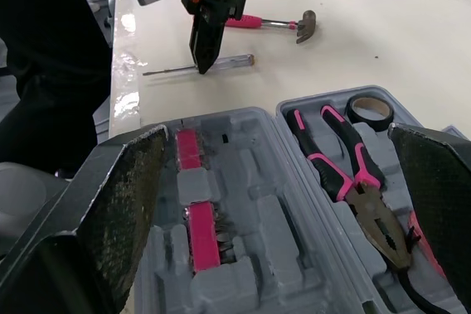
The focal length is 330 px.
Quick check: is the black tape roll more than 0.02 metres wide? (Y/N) Y.
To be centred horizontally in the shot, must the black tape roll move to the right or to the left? Left.
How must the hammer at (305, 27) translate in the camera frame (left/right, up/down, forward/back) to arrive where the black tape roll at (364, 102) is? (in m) Right: 0.032 metres, then down: 0.106 metres, then back: 0.131 metres.
